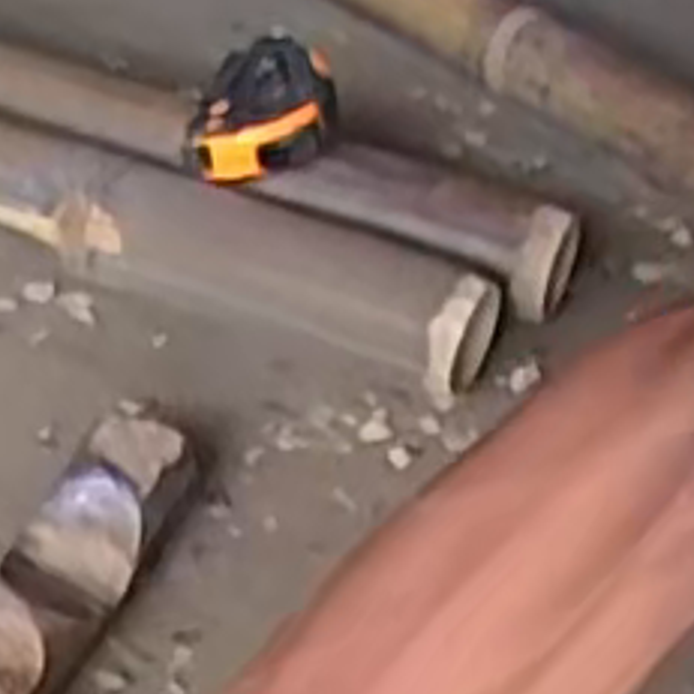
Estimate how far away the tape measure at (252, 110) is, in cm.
81.4
